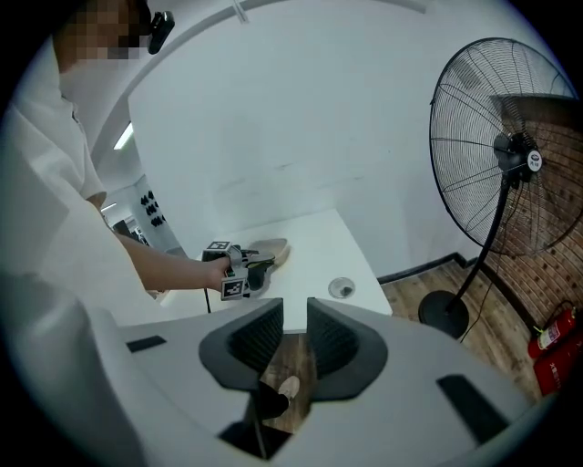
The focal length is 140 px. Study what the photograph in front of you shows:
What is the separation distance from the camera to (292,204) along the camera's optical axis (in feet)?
2.437

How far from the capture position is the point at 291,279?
1.287ft

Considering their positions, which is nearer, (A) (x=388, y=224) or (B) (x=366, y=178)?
(B) (x=366, y=178)

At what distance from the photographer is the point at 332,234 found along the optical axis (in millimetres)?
535

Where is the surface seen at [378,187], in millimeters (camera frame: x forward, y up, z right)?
(673, 245, 475)

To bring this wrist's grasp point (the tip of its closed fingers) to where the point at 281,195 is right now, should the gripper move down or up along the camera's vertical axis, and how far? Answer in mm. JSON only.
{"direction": "up", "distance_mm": 246}

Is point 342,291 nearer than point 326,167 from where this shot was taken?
Yes

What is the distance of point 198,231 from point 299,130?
34.65 inches

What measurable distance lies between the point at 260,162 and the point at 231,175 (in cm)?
17.6

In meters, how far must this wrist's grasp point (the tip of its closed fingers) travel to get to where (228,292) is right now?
0.225

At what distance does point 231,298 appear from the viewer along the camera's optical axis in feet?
0.910

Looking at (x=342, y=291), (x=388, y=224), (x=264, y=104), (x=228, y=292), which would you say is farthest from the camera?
(x=388, y=224)

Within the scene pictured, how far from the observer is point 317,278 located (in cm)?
36.9

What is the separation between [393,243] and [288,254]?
0.794 metres

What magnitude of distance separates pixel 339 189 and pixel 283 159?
0.326 meters

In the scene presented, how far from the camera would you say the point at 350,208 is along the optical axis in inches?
29.09

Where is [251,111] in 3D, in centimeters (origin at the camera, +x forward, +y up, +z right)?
(52.8, 58.0, -19.8)

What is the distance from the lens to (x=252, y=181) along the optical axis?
0.689 m

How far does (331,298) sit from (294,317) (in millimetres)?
96

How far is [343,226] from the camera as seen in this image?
56.2cm

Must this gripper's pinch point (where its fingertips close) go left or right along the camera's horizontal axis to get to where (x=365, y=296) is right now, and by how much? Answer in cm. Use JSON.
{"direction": "right", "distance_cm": 17.3}

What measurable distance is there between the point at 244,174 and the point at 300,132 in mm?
351

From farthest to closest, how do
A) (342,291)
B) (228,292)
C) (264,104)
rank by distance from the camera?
1. (264,104)
2. (342,291)
3. (228,292)

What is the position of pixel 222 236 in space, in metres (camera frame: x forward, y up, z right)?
(0.833, -0.033, -0.452)

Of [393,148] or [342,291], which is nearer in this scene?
[342,291]

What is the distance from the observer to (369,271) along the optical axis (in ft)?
1.093

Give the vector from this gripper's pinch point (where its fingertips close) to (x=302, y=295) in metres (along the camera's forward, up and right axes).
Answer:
(0.228, -0.110, 0.033)
